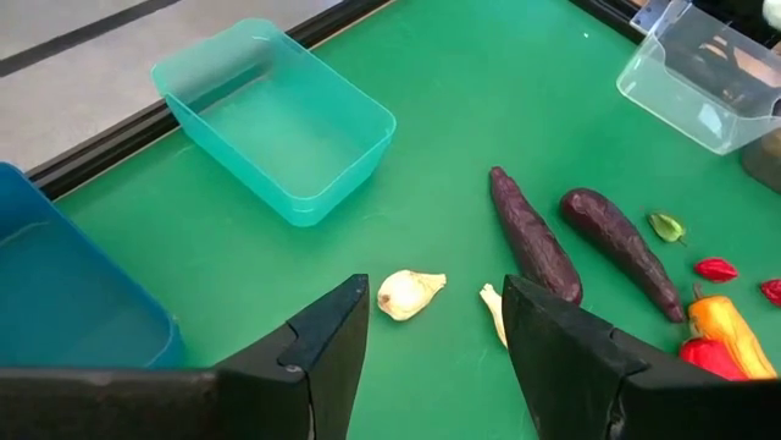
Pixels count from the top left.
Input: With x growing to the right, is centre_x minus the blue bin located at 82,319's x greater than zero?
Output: yes
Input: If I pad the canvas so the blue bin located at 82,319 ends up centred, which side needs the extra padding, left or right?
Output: left
